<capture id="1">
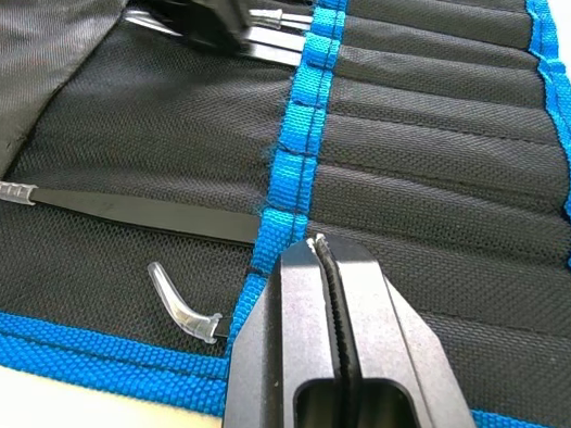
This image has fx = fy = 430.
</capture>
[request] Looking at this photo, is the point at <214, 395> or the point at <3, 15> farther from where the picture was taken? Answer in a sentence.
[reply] It's the point at <3, 15>.
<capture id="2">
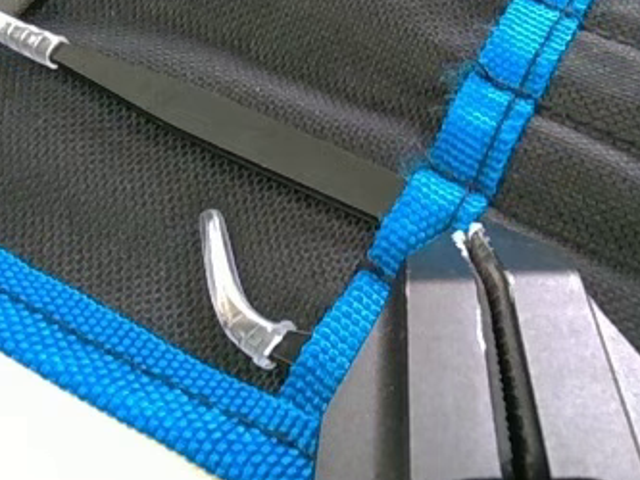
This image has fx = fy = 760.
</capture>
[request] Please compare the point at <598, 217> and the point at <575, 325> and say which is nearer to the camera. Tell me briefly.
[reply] The point at <575, 325>, it seems.
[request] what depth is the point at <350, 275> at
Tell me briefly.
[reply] Estimated at 107 mm.
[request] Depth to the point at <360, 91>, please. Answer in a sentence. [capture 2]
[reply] Its depth is about 120 mm.
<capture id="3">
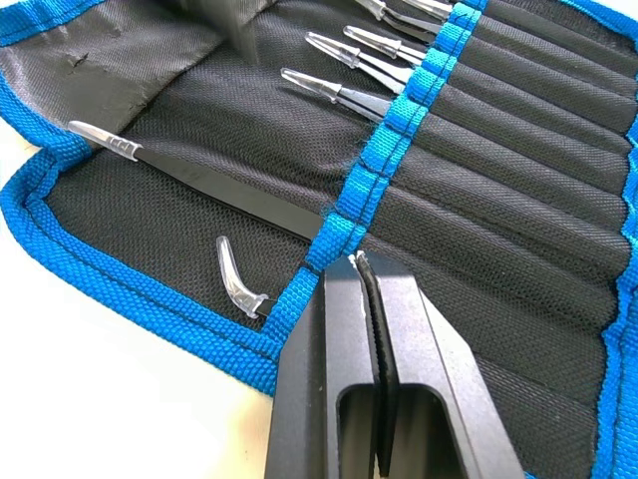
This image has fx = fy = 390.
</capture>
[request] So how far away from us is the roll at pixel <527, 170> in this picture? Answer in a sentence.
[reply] The depth is 132 mm.
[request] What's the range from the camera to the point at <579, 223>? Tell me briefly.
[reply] About 119 mm.
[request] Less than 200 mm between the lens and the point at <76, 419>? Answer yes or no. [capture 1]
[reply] Yes
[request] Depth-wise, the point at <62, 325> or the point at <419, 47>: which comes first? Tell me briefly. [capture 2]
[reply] Closer: the point at <62, 325>
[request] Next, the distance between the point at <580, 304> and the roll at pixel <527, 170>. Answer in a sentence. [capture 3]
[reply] They're about 48 mm apart.
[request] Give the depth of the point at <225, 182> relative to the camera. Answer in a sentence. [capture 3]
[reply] The point at <225, 182> sits about 114 mm away.
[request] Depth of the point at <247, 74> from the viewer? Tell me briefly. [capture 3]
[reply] 135 mm or so.
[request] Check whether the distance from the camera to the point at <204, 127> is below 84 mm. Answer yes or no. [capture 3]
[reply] No
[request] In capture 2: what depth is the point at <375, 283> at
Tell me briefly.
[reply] Close to 103 mm.
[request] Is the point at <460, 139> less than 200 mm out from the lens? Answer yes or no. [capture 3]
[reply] Yes
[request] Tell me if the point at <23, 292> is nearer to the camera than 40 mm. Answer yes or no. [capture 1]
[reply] No
